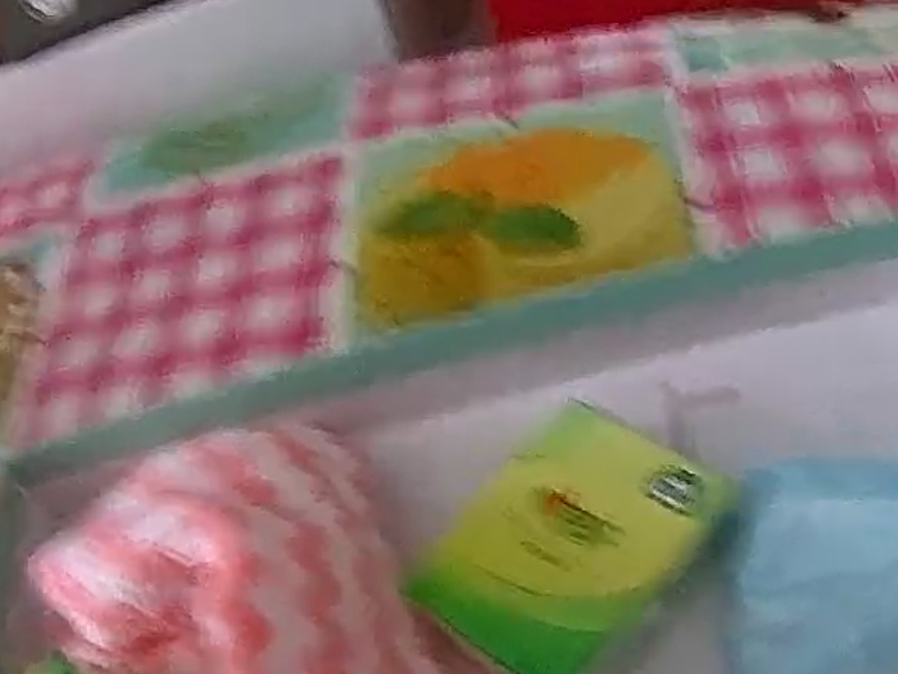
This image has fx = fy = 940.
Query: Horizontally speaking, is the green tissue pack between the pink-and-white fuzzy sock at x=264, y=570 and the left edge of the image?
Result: no
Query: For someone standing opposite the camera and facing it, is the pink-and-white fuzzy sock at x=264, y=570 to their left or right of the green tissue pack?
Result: right
